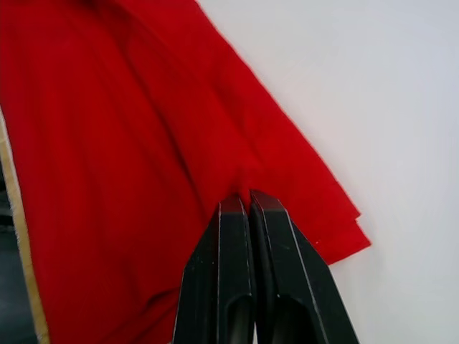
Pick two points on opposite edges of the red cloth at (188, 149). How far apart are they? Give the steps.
Physical span ≈ 14.1 cm
Opposite edges: (19, 184), (296, 128)
Apparent span = √((296 − 19)² + (184 − 128)²) = 283 px
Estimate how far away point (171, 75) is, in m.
0.166
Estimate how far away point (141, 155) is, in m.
0.145
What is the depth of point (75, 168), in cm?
14.5
